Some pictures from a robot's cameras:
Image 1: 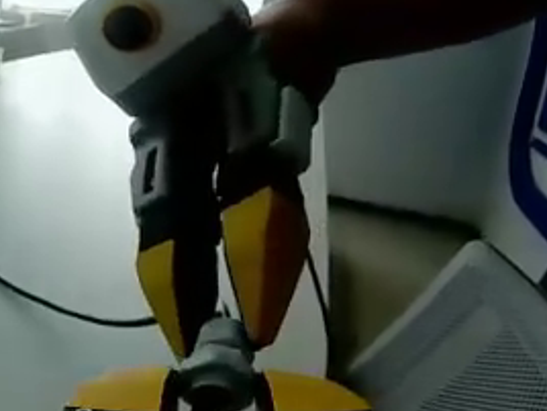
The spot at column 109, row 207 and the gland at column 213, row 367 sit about 48.8 cm from each other.
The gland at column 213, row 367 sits 11.2 cm from the camera.
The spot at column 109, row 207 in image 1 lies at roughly 55.3 cm from the camera.
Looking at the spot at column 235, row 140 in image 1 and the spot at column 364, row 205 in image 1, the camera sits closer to the spot at column 235, row 140 in image 1.
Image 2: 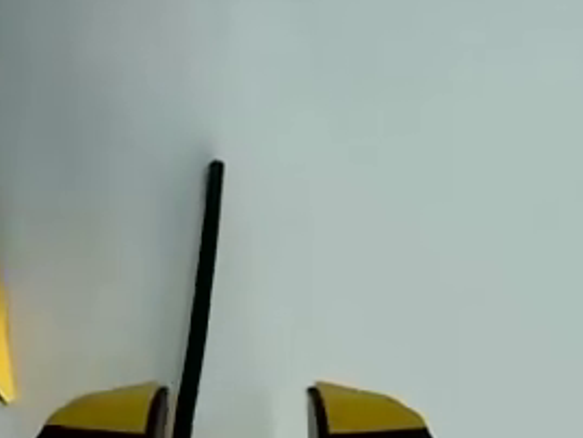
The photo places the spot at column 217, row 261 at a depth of 17.2 cm.
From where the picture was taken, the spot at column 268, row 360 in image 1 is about 36.8 cm away.
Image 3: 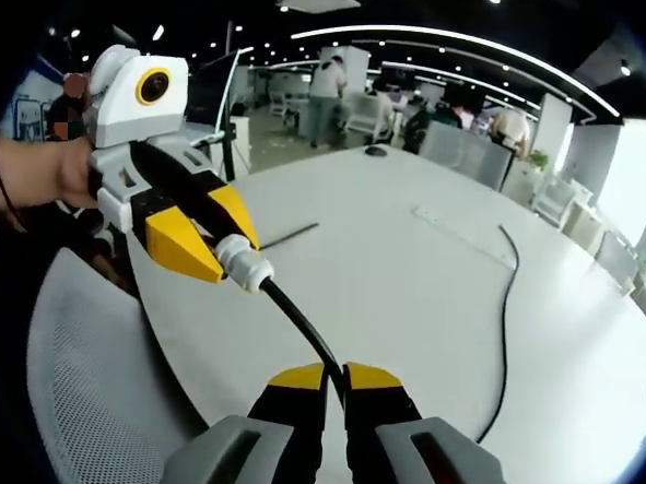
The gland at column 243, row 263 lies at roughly 10.6 cm from the camera.
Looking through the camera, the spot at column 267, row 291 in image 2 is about 17.3 cm away.
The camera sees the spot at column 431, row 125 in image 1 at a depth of 244.2 cm.
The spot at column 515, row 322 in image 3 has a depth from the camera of 28.2 cm.
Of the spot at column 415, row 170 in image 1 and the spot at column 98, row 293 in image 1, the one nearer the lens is the spot at column 98, row 293 in image 1.
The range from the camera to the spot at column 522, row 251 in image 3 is 45.9 cm.
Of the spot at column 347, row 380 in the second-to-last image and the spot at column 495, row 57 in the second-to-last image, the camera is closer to the spot at column 347, row 380 in the second-to-last image.
